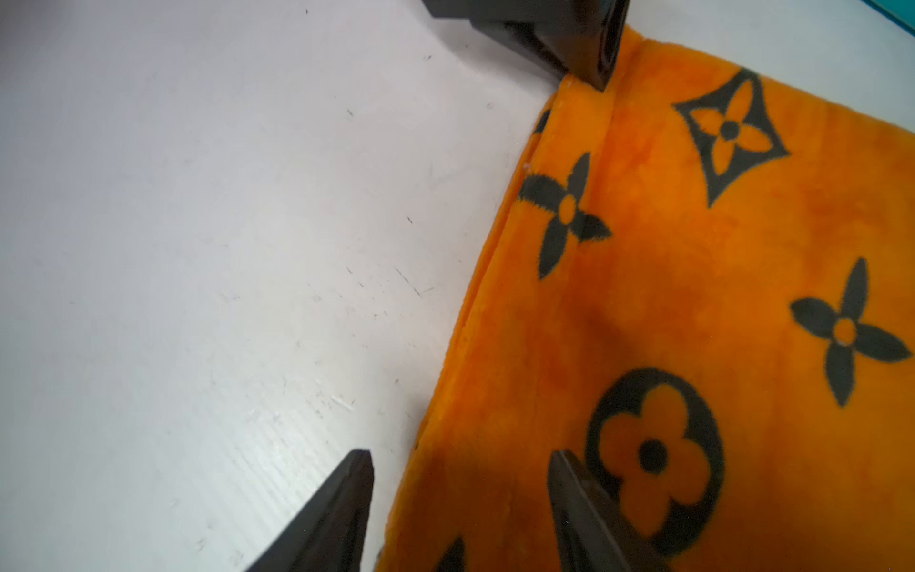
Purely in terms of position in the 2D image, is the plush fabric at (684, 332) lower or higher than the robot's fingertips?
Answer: The plush fabric at (684, 332) is higher in the 2D image.
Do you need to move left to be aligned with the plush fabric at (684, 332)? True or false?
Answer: false
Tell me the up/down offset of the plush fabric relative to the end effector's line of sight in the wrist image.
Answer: Looks like 12 mm up.
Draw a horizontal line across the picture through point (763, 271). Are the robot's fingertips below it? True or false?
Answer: True.
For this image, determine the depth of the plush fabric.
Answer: 132 mm or so.
